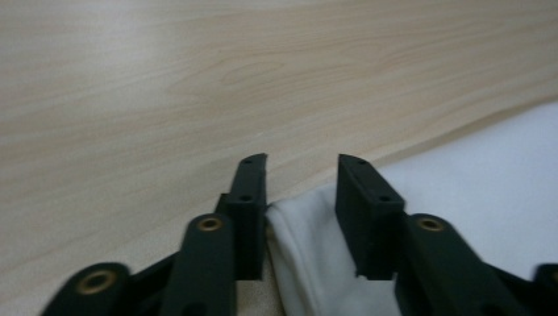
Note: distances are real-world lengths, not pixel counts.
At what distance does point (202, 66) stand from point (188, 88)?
17 mm

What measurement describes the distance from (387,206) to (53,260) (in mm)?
103

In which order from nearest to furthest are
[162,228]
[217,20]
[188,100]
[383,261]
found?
[383,261]
[162,228]
[188,100]
[217,20]

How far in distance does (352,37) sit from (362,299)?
16.1cm

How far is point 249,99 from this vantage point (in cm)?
14.2

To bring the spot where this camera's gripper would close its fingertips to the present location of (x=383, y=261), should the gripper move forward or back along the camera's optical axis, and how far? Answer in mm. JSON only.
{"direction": "back", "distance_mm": 38}

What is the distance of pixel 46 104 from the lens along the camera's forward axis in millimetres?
120

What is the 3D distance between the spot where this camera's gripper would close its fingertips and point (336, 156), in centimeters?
2.8

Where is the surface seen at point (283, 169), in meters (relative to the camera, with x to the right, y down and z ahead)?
(0.003, 0.005, 0.124)

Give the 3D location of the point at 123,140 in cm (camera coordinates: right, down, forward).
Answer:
(-6.4, -0.7, 11.8)

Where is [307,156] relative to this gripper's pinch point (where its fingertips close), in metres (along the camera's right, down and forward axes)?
(0.003, -0.007, 0.018)

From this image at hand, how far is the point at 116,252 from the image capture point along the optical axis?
0.312 ft

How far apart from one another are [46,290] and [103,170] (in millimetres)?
42

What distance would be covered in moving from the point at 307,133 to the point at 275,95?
2.7cm

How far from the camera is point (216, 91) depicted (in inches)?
5.54

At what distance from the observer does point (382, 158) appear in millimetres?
133

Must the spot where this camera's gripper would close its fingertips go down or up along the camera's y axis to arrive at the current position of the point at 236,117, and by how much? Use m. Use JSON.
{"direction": "up", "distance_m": 0.025}

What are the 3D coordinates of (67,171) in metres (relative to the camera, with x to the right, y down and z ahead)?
(-0.079, 0.005, 0.106)

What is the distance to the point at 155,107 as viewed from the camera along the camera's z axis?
0.129m

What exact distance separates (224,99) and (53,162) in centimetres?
7.4

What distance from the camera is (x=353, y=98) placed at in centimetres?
15.6

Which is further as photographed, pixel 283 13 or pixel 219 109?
pixel 283 13

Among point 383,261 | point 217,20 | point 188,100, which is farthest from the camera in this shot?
point 217,20

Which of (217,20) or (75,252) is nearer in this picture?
(75,252)

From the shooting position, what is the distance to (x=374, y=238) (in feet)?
0.238

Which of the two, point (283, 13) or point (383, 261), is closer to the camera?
point (383, 261)

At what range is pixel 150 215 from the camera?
104mm
